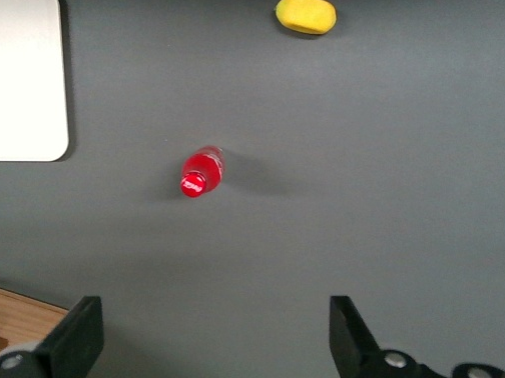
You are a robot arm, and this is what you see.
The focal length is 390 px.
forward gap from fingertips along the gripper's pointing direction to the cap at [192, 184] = 28.2 cm
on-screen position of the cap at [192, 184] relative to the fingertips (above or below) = above
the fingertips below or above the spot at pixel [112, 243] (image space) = below
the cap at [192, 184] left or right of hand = left
